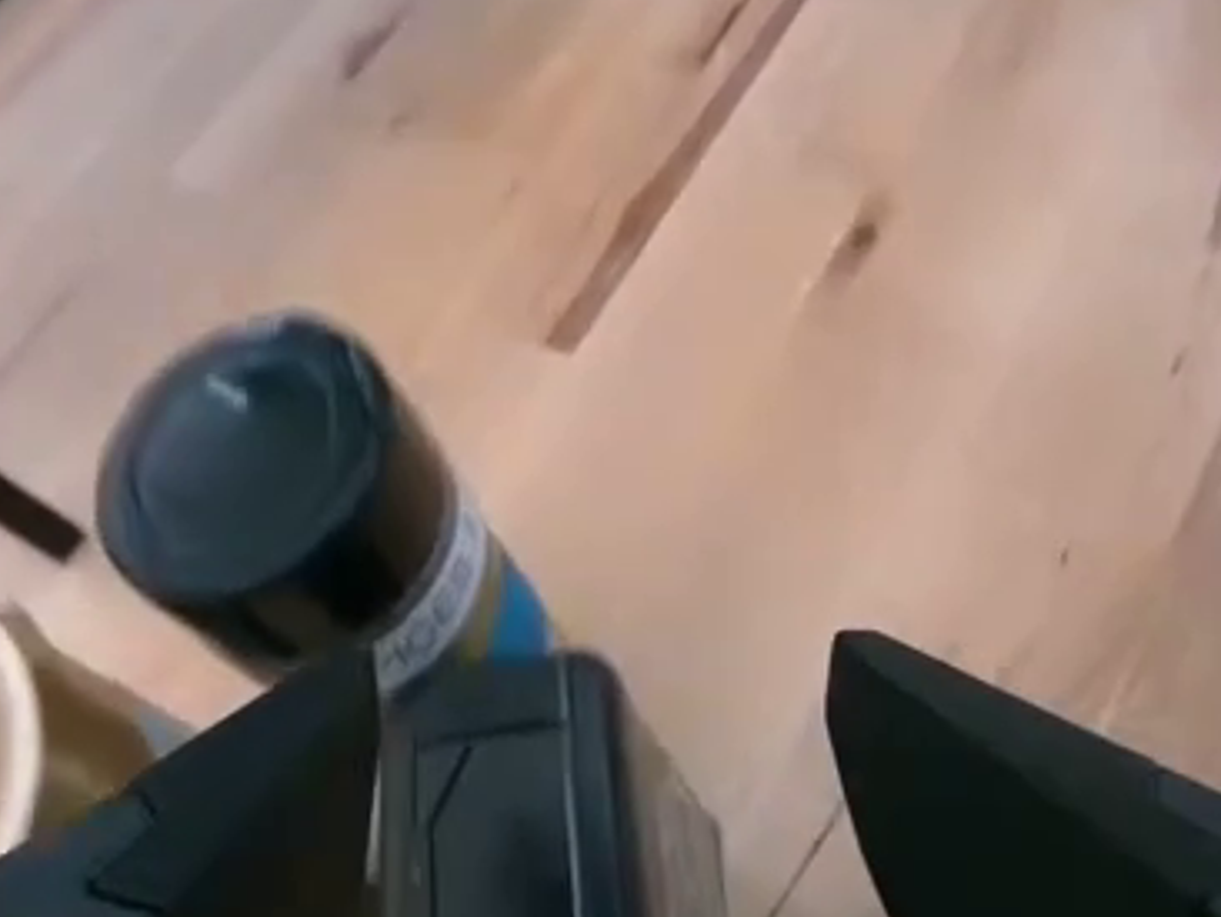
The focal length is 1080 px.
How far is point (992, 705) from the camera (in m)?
0.089
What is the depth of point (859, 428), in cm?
23.2
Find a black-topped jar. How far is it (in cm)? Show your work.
Pixel: (298, 531)
Opposite edges: (185, 621), (437, 453)
Span in pixels = √((437 − 185)² + (621 − 453)²) = 303 px
Physical span ≈ 3.9 cm
Distance from the camera = focal length × physical span ÷ span in pixels = 1080 × 3.9 ÷ 303 = 13.9 cm
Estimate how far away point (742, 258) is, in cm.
26.5
